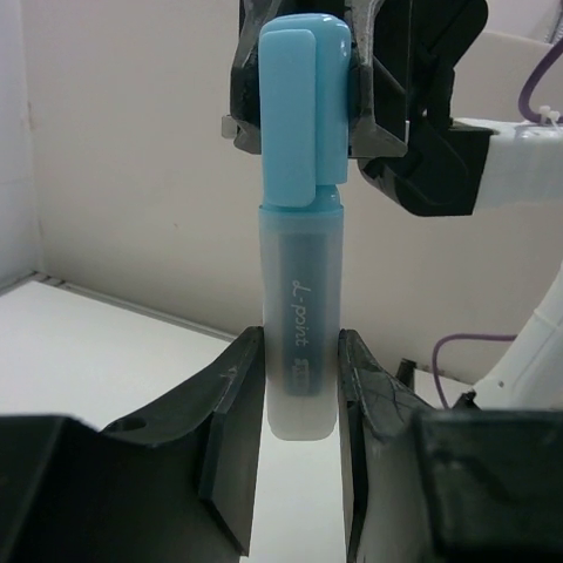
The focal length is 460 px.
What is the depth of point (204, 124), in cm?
72.4
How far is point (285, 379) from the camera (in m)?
0.14
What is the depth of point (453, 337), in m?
0.79
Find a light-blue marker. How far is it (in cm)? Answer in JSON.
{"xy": [305, 49], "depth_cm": 10.6}
